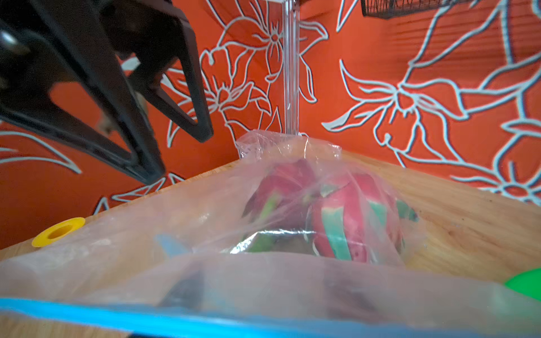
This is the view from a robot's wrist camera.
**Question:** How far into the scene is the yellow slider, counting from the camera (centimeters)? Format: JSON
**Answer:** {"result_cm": 28.7}

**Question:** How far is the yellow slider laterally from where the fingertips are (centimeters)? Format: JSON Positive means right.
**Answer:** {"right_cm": -32.0}

